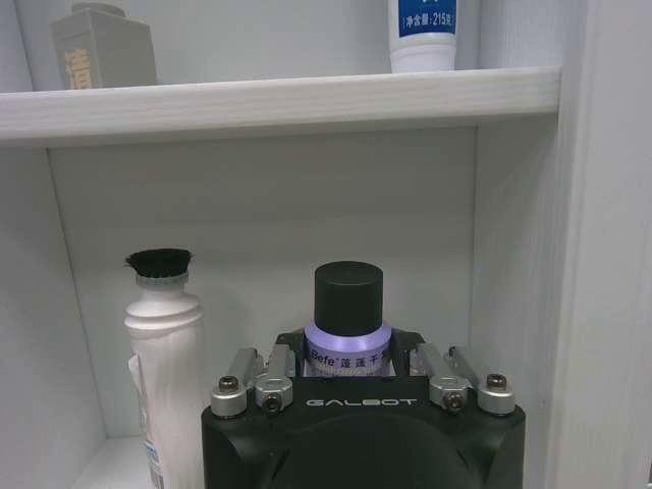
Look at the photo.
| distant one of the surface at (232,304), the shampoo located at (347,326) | the surface at (232,304) |
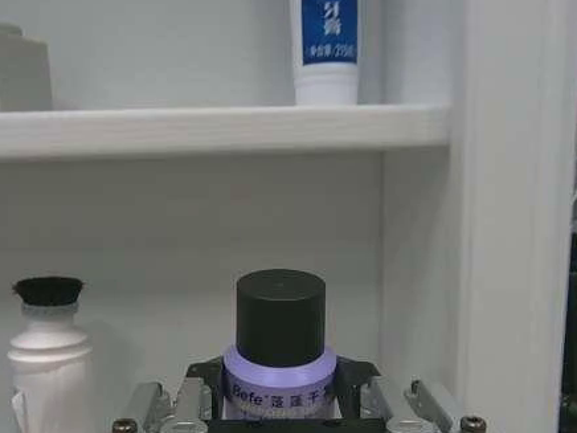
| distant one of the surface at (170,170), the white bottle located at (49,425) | the surface at (170,170) |
